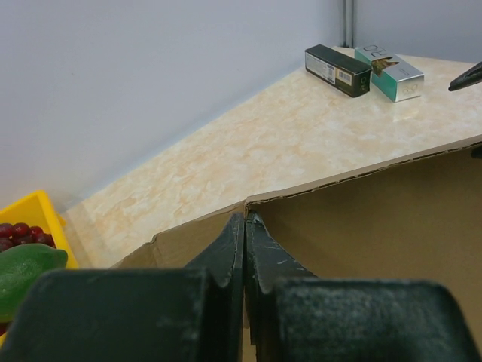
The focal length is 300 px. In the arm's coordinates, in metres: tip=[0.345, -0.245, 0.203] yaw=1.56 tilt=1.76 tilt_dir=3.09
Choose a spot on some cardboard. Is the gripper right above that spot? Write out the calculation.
Cardboard: pixel (401, 218)
Where the gripper would land: (297, 360)
Offset right in the image: about 0.098 m
Offset up in the image: about 0.048 m
Image right, in the arm's axes = (cos(yaw), sin(yaw)) = (cos(1.56), sin(1.56)) = (0.011, 1.000)
Image up, in the arm's axes = (-sin(yaw), cos(yaw)) = (-1.000, 0.011)
Move = offset right * image right + offset up * image up = 0.098 * (0.011, 1.000) + 0.048 * (-1.000, 0.011) = (-0.047, 0.099) m
Goal = tip + move = (0.345, -0.245) + (-0.047, 0.099) = (0.298, -0.146) m
Distance to move = sqrt((-0.047)^2 + 0.099^2) = 0.110 m
Lined up (within 0.02 m)? 0.110 >= 0.02, so no
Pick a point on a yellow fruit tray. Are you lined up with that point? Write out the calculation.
Yellow fruit tray: pixel (34, 209)
Where the gripper would land: (297, 360)
Offset right in the image: about -0.373 m
Offset up in the image: about 0.216 m
Image right, in the arm's axes = (cos(yaw), sin(yaw)) = (cos(1.56), sin(1.56)) = (0.011, 1.000)
Image up, in the arm's axes = (-sin(yaw), cos(yaw)) = (-1.000, 0.011)
Move = offset right * image right + offset up * image up = -0.373 * (0.011, 1.000) + 0.216 * (-1.000, 0.011) = (-0.220, -0.371) m
Goal = tip + move = (0.345, -0.245) + (-0.220, -0.371) = (0.125, -0.616) m
Distance to move = sqrt((-0.220)^2 + (-0.371)^2) = 0.431 m
Lined up (within 0.02 m)? 0.431 >= 0.02, so no
